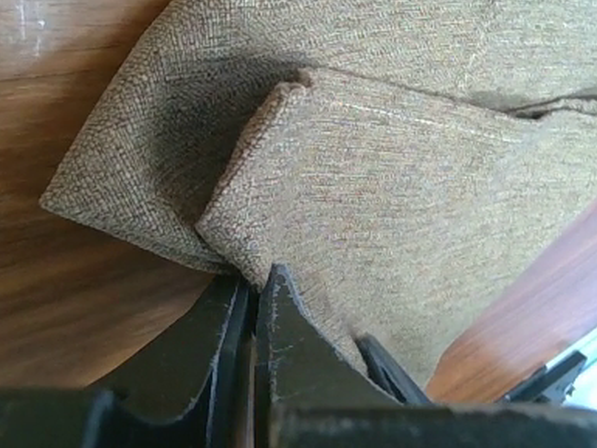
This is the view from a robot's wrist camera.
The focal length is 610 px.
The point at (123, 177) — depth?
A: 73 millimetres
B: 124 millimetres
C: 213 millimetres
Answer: B
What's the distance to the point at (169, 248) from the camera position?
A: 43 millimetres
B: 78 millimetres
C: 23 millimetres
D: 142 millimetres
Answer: D
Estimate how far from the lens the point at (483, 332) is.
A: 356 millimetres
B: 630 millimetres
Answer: A
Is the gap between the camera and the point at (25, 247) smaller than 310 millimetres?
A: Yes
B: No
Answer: A
